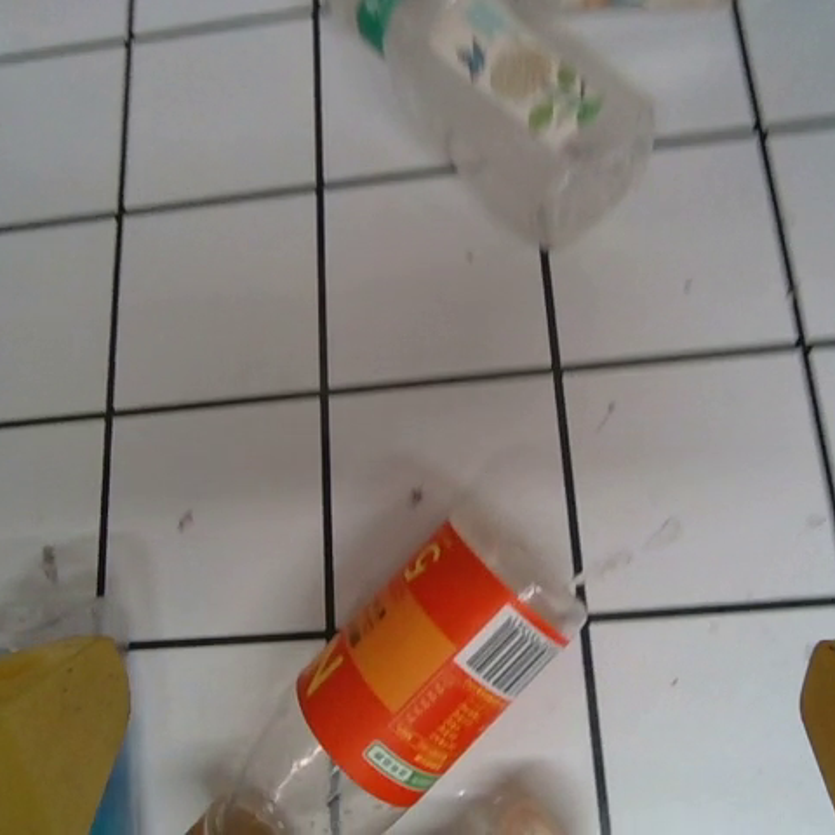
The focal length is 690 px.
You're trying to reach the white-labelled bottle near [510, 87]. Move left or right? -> Right.
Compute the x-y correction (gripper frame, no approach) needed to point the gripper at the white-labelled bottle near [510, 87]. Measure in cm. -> Right: 1.8 cm and up: 7.0 cm.
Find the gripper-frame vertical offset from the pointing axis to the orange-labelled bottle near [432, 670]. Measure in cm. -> Down: 8.8 cm.
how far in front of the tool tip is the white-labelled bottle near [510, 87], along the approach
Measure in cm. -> Around 21.2 cm.
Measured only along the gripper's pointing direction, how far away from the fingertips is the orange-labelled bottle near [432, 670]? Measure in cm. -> Around 8.4 cm.
